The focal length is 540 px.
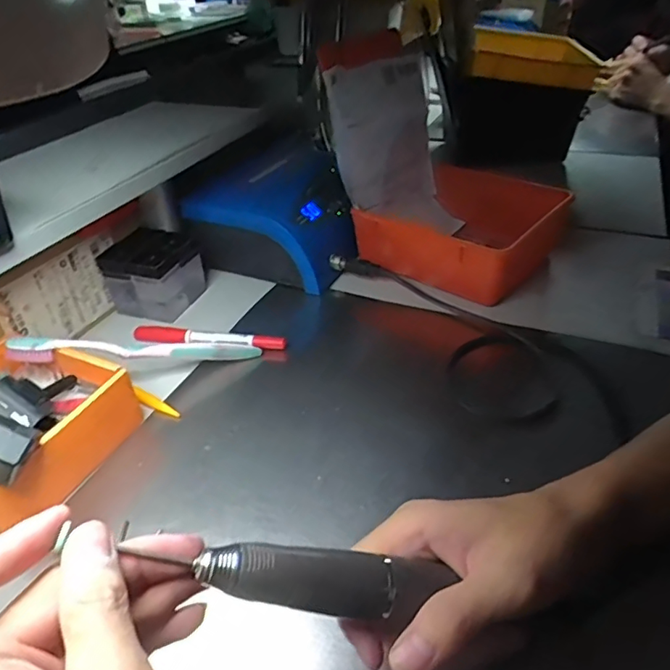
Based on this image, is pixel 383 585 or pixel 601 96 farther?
pixel 601 96

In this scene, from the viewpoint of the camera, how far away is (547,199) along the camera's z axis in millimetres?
547

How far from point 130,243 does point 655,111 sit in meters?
0.96

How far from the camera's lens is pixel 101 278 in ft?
1.65

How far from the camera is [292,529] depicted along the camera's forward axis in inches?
12.63

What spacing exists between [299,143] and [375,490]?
0.50 m

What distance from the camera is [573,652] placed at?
0.26 m

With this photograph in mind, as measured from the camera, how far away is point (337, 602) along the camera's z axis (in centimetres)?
21.2

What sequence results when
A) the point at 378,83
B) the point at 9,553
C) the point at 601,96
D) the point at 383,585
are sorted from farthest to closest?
1. the point at 601,96
2. the point at 378,83
3. the point at 383,585
4. the point at 9,553

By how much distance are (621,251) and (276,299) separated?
365 millimetres

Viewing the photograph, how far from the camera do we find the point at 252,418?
15.79 inches

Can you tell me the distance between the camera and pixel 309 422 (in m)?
0.39

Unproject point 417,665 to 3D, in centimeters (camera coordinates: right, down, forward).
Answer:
(3.1, 12.5, 20.4)

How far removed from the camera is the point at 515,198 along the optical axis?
0.57m

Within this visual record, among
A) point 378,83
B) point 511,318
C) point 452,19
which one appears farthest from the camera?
point 452,19

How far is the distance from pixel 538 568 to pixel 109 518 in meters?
0.25

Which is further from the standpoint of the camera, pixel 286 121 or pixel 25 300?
pixel 286 121

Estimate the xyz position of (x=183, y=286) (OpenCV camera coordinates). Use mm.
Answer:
(-148, -48, 524)

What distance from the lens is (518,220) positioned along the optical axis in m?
0.58

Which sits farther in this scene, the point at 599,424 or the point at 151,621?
the point at 599,424

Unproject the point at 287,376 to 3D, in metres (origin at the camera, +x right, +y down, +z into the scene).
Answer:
(-0.039, 0.034, 0.438)

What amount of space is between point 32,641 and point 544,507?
0.666ft

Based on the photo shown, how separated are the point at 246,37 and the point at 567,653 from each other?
7.816 ft
